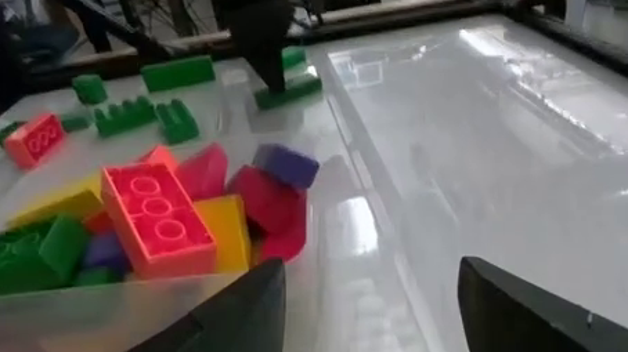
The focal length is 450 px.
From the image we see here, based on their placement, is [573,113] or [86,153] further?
[86,153]

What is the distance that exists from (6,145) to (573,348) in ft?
1.707

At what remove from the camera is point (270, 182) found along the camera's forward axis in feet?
0.776

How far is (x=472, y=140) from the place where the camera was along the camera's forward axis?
388mm

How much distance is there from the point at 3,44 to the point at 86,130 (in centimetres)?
23.1

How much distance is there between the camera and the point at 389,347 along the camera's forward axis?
221 mm

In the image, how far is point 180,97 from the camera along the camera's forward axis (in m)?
0.586

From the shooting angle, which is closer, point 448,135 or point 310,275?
point 310,275

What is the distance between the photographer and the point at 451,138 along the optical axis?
39.4 centimetres

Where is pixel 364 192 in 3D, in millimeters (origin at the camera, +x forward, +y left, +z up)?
(344, -38, -13)

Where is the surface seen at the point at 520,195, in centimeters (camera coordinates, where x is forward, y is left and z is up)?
(31.1, -14.2, -1.3)

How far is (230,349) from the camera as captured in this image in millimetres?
64

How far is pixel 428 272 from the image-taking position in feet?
0.861

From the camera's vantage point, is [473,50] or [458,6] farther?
[458,6]

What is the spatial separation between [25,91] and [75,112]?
0.640 feet

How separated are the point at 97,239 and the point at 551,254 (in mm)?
252

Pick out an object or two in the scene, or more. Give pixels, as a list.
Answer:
- clear tub [65,254]

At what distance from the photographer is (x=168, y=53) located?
69.2 cm
